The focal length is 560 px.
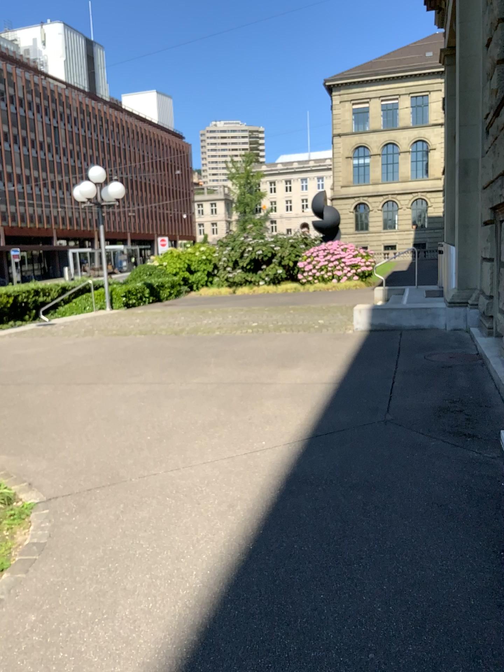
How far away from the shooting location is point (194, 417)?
197 inches

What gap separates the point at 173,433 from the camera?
4613 mm

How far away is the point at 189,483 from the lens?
369cm

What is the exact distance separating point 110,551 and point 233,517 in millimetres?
701

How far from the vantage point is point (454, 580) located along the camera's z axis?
251cm

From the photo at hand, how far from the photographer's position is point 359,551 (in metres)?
2.78

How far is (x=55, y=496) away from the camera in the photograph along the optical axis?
11.6 feet

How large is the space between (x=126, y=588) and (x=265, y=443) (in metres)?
1.90

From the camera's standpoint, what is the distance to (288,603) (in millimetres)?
2408

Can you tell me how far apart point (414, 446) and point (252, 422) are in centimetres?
140

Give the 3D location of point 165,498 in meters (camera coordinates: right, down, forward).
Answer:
(-0.53, 1.05, 3.47)

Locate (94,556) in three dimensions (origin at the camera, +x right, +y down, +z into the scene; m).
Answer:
(-0.79, 1.15, 2.85)

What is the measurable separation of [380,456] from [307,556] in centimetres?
134

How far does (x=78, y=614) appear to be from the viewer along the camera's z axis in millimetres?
2412

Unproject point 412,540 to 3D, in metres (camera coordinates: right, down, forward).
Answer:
(0.81, 1.07, 2.84)

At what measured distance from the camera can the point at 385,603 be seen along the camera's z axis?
237cm
